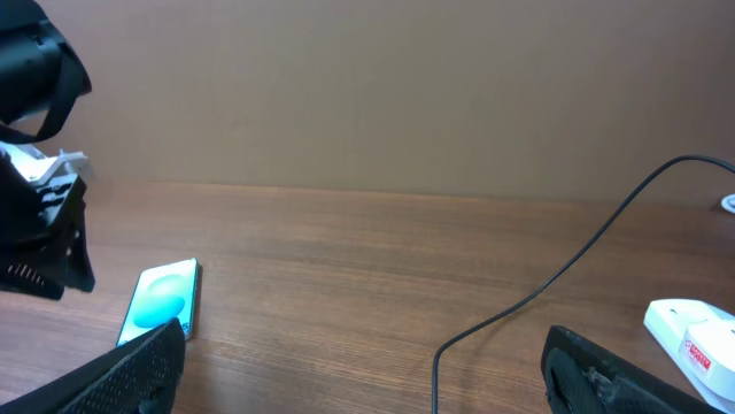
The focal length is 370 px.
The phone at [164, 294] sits 0.391 metres from the gripper's fingertips.
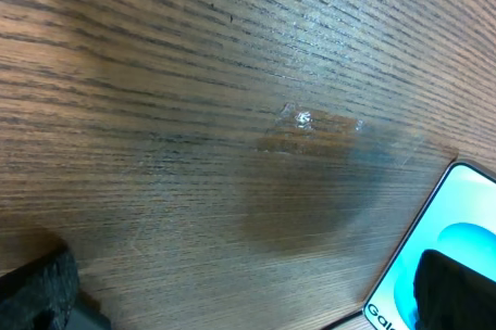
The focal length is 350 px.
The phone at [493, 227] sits 0.146 metres from the gripper's fingertips.
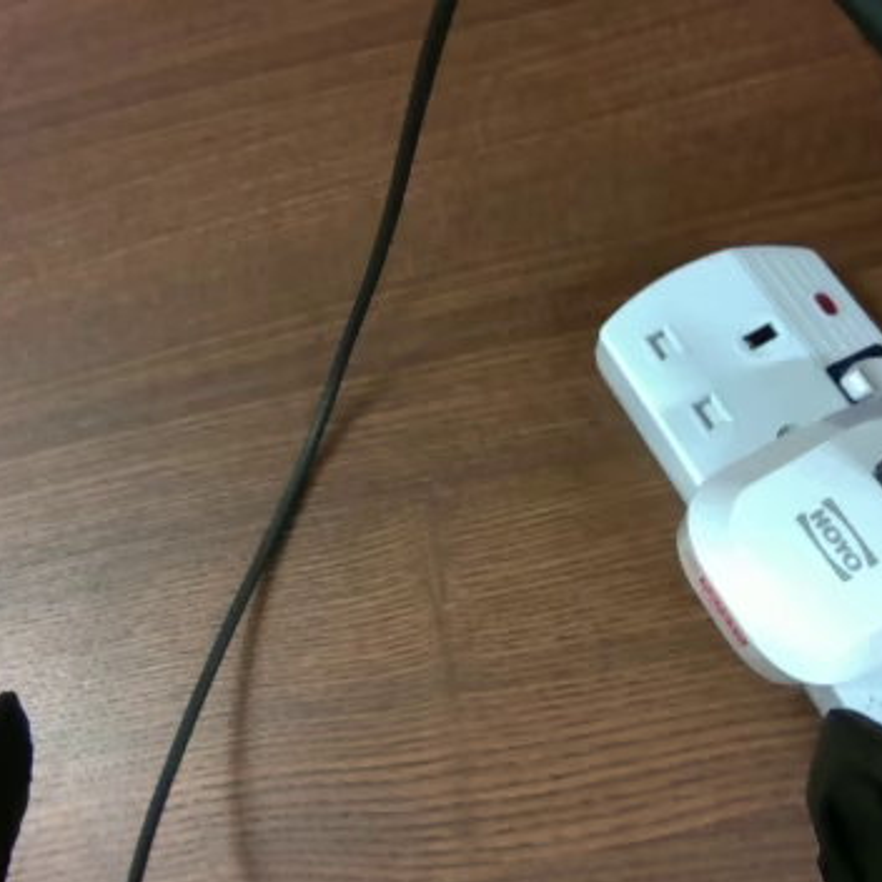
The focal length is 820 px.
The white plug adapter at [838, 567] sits 0.109 metres from the gripper's fingertips.
